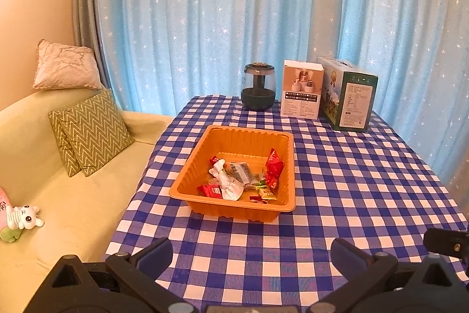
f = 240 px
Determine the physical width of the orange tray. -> 21.2 cm
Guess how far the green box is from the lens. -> 65.8 cm
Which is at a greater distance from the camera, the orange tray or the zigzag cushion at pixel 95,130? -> the zigzag cushion
